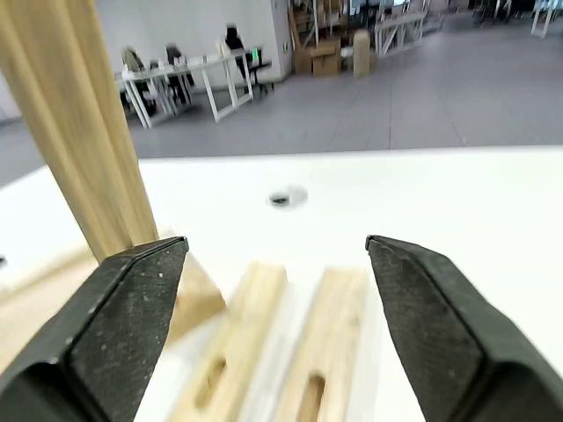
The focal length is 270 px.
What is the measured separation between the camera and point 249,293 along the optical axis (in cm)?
21.8

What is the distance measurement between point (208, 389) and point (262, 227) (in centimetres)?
18.8

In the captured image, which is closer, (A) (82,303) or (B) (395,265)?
(A) (82,303)

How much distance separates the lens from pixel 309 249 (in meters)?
0.279

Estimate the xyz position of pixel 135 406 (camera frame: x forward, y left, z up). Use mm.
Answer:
(65, 35, -44)

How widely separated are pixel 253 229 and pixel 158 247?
24.0cm

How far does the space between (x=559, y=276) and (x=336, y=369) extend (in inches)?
7.69

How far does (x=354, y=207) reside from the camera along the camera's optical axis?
322 mm

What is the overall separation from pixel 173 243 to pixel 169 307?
21 mm

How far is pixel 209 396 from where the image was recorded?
6.52 inches

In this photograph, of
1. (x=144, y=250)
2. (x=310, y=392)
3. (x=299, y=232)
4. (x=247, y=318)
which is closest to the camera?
(x=144, y=250)

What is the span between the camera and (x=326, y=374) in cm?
16.0

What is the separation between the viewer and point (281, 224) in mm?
321

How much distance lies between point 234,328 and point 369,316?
0.103 metres

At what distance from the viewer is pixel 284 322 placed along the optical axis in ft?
0.710

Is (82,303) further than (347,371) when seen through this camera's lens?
No

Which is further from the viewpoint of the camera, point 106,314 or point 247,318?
point 247,318

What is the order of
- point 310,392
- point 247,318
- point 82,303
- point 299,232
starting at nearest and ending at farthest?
point 82,303 → point 310,392 → point 247,318 → point 299,232

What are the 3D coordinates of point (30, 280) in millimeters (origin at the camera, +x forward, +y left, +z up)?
(276, 258, -54)

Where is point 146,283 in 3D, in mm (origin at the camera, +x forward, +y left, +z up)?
(73, 36, -15)

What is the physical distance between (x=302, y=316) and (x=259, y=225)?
0.462 ft

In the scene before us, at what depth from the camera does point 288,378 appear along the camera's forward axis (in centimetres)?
16.2

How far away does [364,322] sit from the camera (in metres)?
0.203
